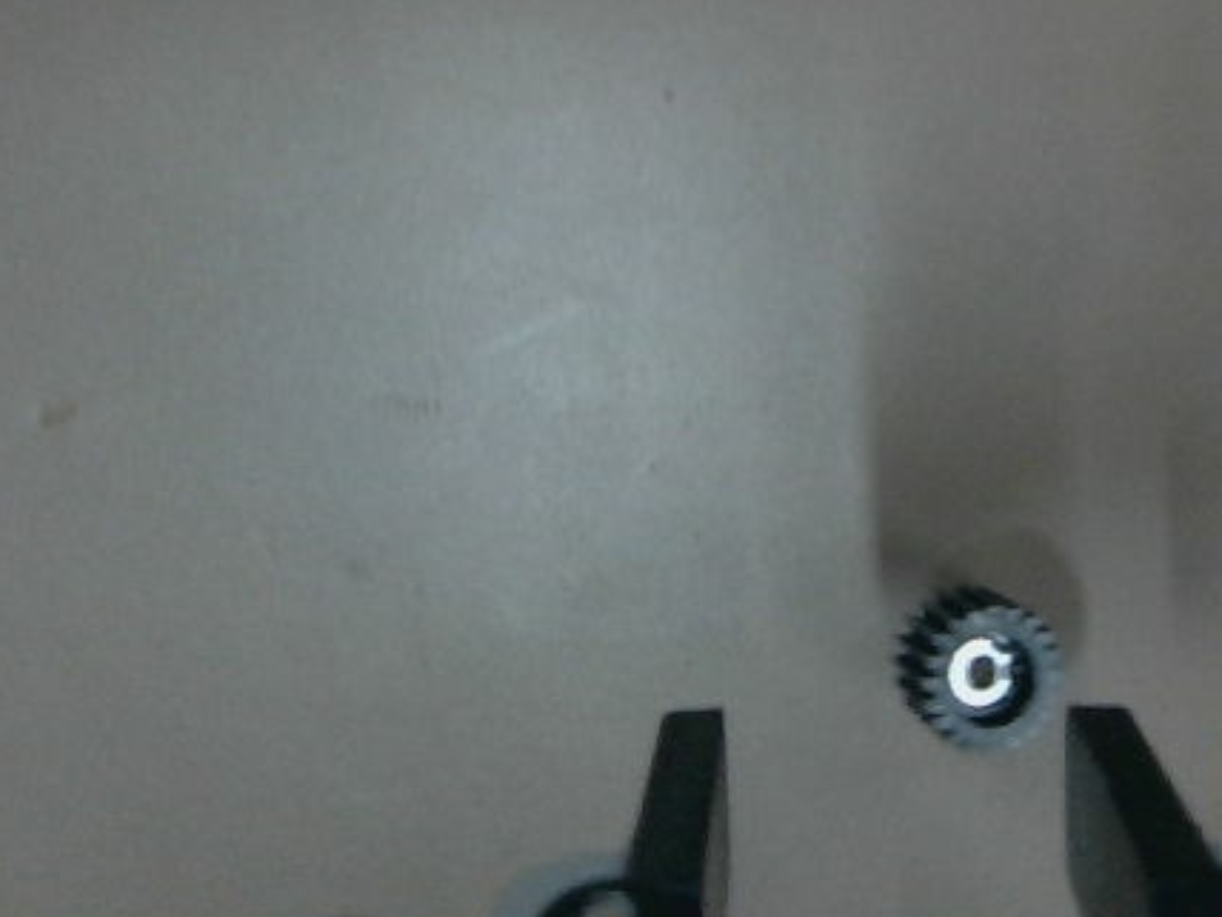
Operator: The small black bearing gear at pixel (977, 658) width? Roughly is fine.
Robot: 1 inch
